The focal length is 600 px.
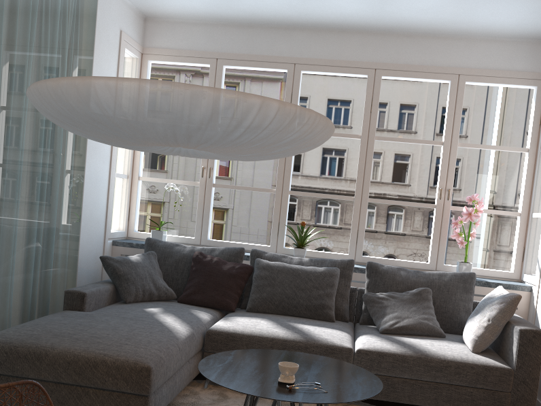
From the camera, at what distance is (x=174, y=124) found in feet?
7.94

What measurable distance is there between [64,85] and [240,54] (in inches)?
123

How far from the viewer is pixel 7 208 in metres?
3.57

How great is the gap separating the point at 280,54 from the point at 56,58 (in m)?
2.00

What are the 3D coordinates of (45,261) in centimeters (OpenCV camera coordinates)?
(-152, 40, 406)

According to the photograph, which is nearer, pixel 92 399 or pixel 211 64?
pixel 92 399

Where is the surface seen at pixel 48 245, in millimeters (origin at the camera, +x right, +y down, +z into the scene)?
(-1511, 292, 4078)

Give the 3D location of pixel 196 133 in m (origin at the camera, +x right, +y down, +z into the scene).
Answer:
(-0.30, -0.28, 2.49)

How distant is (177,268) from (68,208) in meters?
0.93

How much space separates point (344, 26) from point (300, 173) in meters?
56.7

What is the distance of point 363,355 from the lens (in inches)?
144

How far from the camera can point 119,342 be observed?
10.2 feet

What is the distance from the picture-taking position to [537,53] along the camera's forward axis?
5029 mm

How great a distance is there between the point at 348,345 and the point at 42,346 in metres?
1.81

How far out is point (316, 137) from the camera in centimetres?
278

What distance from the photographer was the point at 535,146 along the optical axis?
501 cm

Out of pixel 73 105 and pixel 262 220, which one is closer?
pixel 73 105

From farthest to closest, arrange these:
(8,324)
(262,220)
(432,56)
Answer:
(262,220) → (432,56) → (8,324)

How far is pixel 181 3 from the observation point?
5.02m

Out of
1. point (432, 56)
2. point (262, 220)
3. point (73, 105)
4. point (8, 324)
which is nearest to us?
point (73, 105)

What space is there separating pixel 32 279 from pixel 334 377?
222cm

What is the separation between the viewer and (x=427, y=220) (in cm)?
5674

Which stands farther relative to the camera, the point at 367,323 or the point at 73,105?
the point at 367,323
